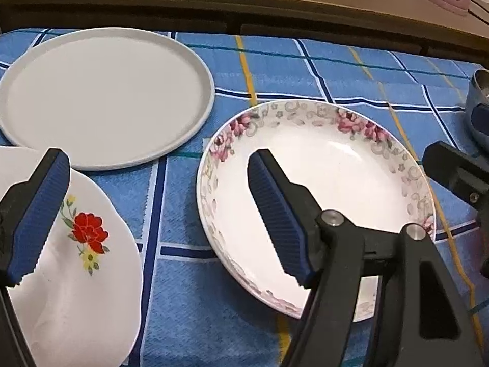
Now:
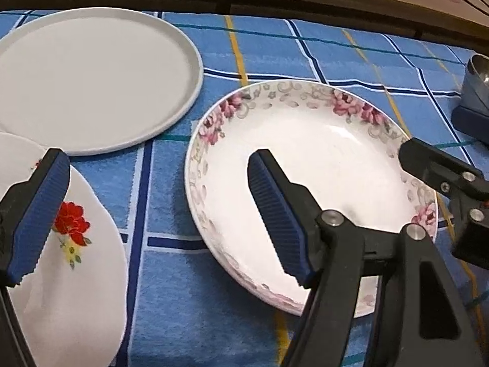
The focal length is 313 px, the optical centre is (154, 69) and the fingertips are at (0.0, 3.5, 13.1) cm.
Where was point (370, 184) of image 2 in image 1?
[372, 198]
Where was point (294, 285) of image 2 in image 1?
[295, 288]
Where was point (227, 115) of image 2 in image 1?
[237, 134]
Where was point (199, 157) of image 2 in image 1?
[210, 173]
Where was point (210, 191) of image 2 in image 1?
[220, 205]
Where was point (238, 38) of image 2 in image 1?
[248, 58]
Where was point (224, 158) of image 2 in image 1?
[234, 174]
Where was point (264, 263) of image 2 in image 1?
[268, 272]
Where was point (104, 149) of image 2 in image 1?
[120, 164]
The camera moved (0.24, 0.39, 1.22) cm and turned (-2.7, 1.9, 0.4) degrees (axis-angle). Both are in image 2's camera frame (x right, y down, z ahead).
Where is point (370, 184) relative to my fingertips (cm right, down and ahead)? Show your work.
In image 1: (372, 198)
Lens distortion: too large to triangulate
Estimated depth ≈ 15.7 cm
Right of the camera ≈ 14.1 cm
Down from the camera ≈ 7.5 cm
From the fingertips = (right, down, depth) - fingertips = (14.1, 7.5, 15.7) - (0.0, 3.5, 13.1) = (14.1, 4.0, 2.6) cm
Would closing now pinch that exact spot? no
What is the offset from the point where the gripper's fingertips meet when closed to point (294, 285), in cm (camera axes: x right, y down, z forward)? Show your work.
In image 1: (295, 288)
Lens distortion: too large to triangulate
Estimated depth ≈ 11.2 cm
Right of the camera ≈ 6.7 cm
Down from the camera ≈ 10.4 cm
From the fingertips = (right, down, depth) - fingertips = (6.7, 10.4, 11.2) - (0.0, 3.5, 13.1) = (6.7, 6.9, -1.9) cm
Would closing now pinch that exact spot? no
